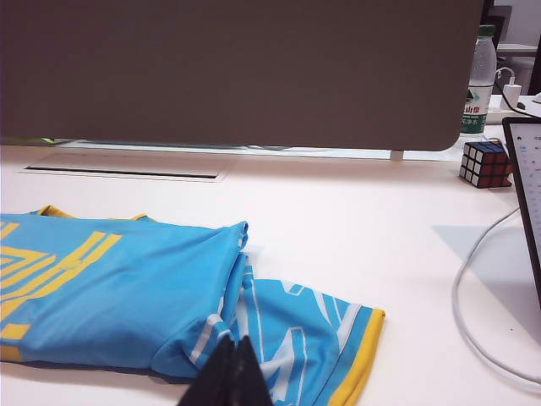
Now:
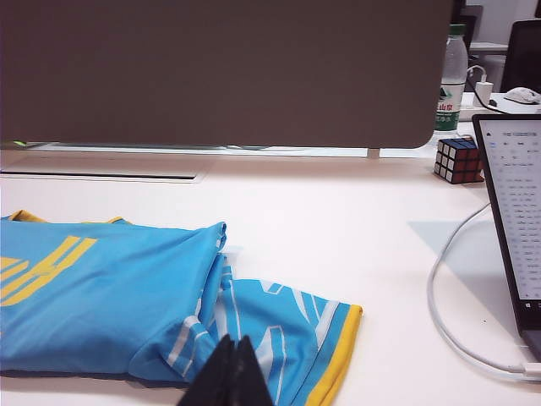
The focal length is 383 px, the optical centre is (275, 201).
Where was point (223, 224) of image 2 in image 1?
[245, 223]
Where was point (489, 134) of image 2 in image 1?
[519, 138]
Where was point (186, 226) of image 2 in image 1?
[208, 224]
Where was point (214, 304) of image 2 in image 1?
[236, 303]
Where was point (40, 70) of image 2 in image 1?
[69, 69]
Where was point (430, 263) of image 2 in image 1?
[455, 269]
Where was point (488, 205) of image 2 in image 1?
[516, 211]
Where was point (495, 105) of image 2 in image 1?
[523, 108]
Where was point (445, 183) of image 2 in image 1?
[470, 188]
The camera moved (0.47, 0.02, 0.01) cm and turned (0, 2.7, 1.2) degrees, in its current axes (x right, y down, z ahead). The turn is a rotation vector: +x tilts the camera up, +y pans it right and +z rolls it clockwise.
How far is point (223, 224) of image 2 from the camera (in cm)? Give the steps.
Same point in image 1: (245, 223)
Lens distortion: small
Without the rotation = (245, 223) rotated by (0, -2.7, -1.2) degrees = (227, 224)
Parallax in x = 227 − 223 = 4 px, too small to triangulate
Depth by eye ≈ 43.2 cm
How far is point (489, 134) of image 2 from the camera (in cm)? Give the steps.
Same point in image 1: (519, 138)
Lens distortion: small
Without the rotation = (519, 138) rotated by (0, -2.7, -1.2) degrees = (493, 135)
Parallax in x = 493 − 489 = 4 px, too small to triangulate
Depth by eye ≈ 34.3 cm
